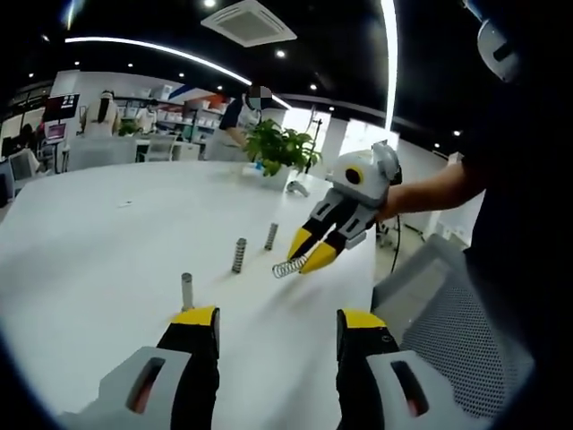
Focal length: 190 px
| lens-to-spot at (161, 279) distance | 21.3 cm |
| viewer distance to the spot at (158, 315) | 16.1 cm |
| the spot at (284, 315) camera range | 22.3 cm |
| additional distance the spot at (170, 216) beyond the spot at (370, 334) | 30.7 cm |
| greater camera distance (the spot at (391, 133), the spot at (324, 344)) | The spot at (391, 133) |
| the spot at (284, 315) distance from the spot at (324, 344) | 6.4 cm |
